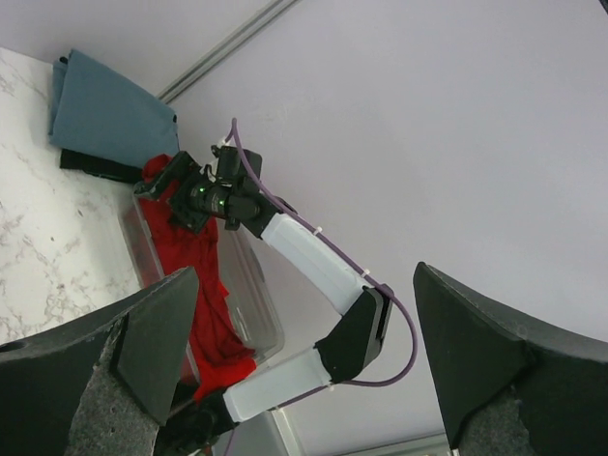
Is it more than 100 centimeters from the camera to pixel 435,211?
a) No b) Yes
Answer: a
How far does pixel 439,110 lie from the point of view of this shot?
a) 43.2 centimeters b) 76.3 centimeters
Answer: b
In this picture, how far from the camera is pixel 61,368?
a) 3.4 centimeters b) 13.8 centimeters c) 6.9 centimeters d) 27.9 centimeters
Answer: c
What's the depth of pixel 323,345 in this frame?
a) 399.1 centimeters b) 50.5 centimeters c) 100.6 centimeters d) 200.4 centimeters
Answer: b
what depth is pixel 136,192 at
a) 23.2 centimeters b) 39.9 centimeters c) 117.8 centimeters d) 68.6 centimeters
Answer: d
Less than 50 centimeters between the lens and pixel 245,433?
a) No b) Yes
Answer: a
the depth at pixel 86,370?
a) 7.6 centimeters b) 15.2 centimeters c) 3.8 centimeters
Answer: a
